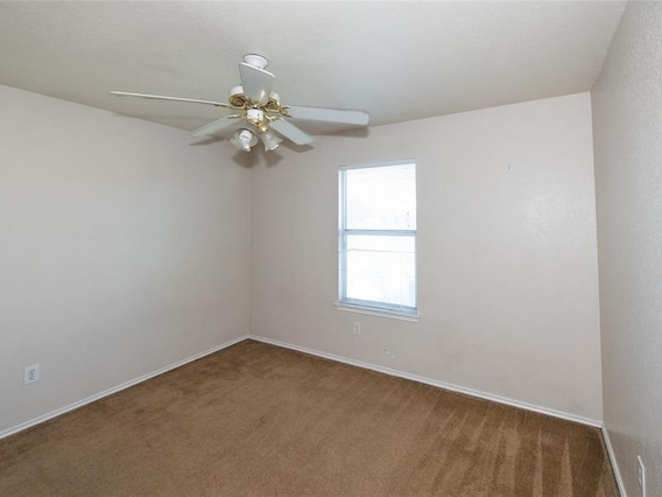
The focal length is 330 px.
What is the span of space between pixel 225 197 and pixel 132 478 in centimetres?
272

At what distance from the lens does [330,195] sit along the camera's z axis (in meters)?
3.52

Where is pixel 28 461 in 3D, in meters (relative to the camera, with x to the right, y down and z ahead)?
(-1.84, 1.29, 1.92)

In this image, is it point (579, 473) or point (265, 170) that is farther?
point (265, 170)

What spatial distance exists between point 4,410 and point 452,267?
3505 millimetres

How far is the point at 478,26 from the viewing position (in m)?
1.62

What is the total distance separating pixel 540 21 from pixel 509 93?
877 mm

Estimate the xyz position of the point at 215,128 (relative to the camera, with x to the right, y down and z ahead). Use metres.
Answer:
(-0.73, -0.74, 2.01)

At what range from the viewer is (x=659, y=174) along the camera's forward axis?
1.19m

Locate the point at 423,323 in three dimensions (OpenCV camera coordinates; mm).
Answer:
(844, 689, 3020)

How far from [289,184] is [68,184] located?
6.73ft

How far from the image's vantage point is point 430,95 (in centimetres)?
245

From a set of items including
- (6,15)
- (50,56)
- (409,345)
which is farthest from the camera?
(409,345)

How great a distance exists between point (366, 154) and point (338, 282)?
135 centimetres

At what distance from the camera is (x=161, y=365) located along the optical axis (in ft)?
10.4

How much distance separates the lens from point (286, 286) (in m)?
3.84

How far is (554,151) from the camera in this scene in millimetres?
2469

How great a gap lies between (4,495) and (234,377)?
5.33 feet

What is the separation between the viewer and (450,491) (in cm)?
177

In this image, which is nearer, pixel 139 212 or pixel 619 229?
pixel 619 229

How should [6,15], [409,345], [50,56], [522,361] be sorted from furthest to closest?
[409,345]
[522,361]
[50,56]
[6,15]

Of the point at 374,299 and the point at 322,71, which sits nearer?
the point at 322,71

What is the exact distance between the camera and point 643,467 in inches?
55.7
